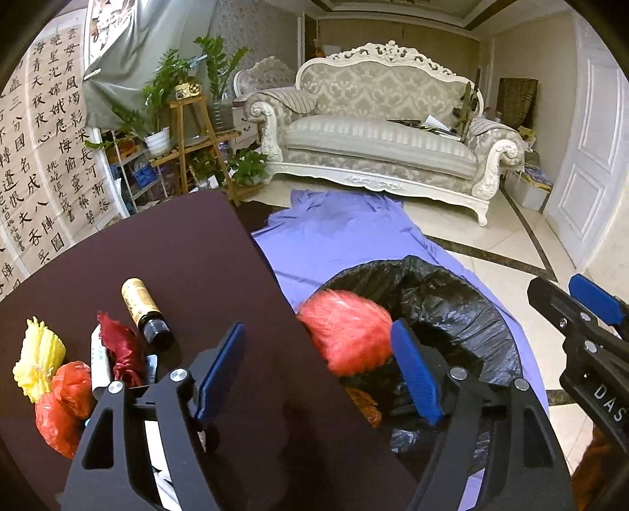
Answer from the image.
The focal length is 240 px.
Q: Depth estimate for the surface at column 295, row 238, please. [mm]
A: Roughly 1222 millimeters
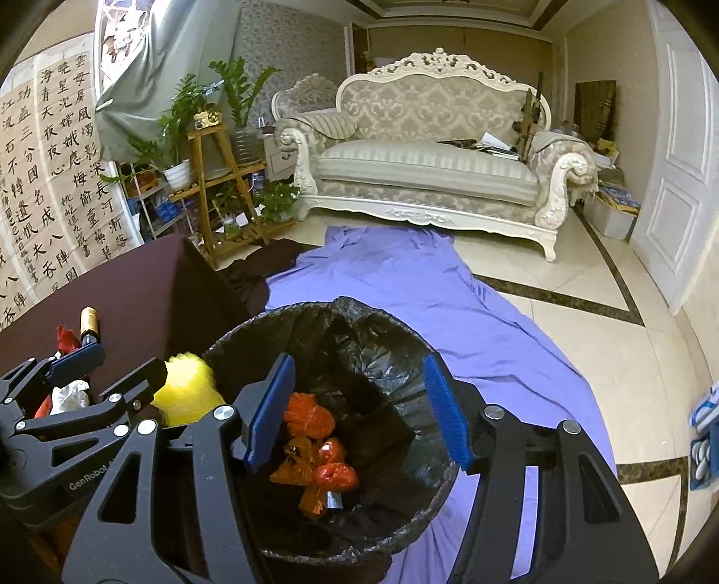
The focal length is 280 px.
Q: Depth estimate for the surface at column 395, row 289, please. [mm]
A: Roughly 1186 millimeters
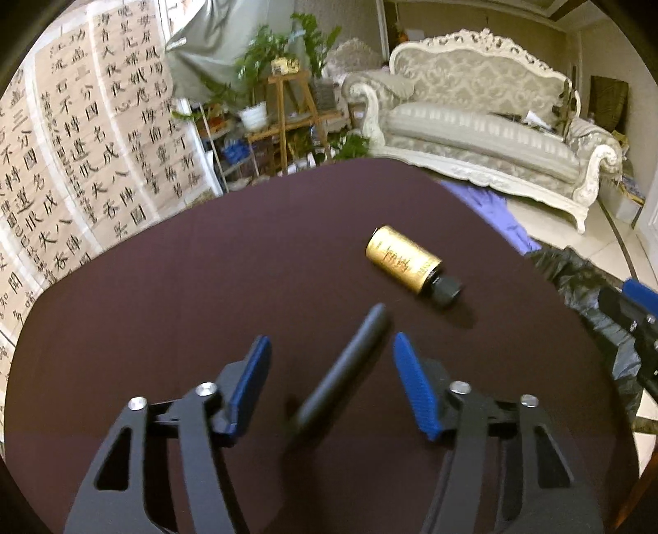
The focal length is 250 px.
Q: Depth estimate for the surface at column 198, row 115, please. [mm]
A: Roughly 846 millimeters
